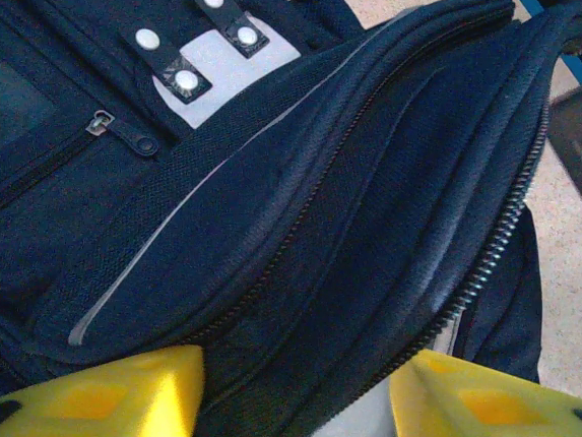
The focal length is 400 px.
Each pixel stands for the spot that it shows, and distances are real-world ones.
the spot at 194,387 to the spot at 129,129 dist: 152 mm
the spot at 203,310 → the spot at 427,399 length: 44 mm
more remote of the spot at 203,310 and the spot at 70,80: the spot at 70,80
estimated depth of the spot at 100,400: 71 mm
